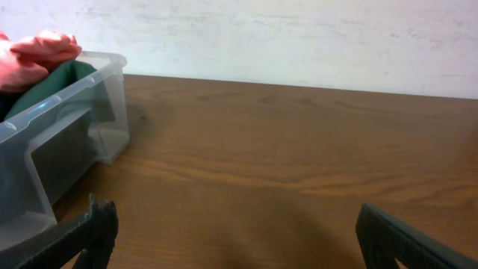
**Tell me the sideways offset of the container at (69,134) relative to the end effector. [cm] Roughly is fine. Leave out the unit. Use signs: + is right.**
-20

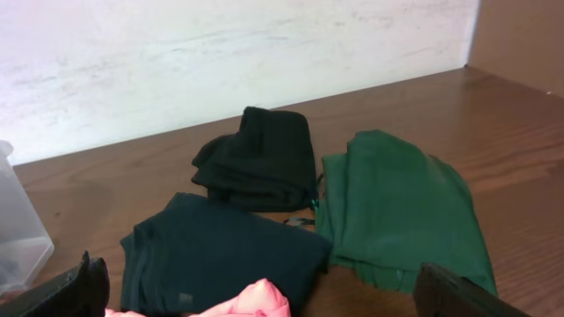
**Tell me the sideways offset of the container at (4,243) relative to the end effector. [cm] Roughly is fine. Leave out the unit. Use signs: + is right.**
-27

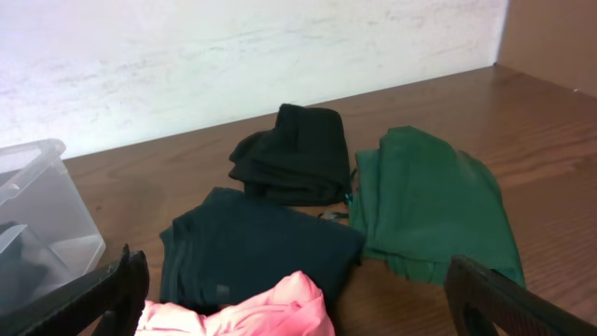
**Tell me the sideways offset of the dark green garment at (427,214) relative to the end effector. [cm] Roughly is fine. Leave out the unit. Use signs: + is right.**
+11

